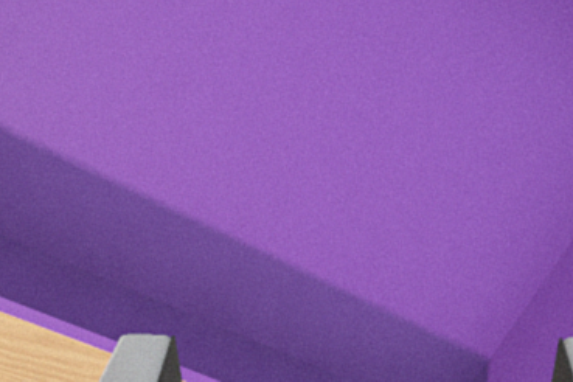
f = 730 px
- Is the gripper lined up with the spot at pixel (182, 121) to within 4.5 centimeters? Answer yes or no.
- No.
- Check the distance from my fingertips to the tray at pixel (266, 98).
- Approximately 14.5 centimeters.
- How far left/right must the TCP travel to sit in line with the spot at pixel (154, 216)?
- Left 7.7 centimeters.
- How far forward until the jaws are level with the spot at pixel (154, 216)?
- Approximately 11.9 centimeters.
